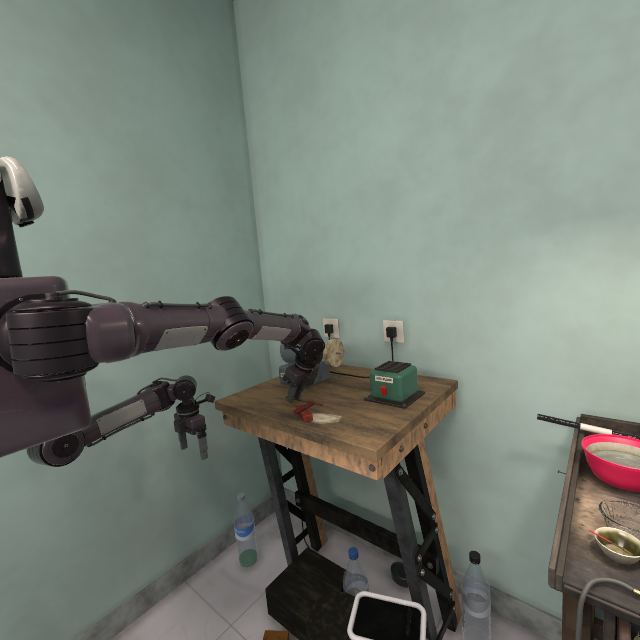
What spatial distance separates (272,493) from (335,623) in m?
0.46

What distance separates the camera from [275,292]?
1716 mm

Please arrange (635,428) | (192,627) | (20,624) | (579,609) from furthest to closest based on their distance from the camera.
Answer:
(192,627) > (20,624) > (635,428) > (579,609)

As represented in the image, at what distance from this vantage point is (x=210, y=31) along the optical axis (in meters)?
1.51

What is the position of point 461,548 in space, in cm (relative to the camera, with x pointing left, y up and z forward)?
(-52.7, -85.1, 129.5)

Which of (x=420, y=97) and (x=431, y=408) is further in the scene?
(x=420, y=97)

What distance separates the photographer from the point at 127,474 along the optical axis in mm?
1292

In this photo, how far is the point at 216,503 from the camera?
1.59m

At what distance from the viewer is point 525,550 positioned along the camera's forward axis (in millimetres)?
1149

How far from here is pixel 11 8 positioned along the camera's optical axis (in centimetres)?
101.2

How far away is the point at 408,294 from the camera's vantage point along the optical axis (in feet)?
4.17

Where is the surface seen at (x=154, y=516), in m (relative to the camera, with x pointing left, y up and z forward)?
(0.654, -0.776, 1.374)

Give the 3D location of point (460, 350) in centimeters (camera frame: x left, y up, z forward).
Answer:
(-47.7, -10.4, 118.2)

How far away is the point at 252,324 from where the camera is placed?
0.73m

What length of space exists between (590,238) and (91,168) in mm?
1538

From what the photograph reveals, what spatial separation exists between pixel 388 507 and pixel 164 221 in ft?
4.91

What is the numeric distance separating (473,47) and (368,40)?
0.39 meters

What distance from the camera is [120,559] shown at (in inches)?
50.44

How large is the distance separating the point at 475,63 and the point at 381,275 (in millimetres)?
695

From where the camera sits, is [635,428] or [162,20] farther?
[162,20]

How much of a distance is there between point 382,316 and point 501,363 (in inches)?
17.42

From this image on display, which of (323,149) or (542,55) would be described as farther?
(323,149)

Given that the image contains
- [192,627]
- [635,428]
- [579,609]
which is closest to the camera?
[579,609]
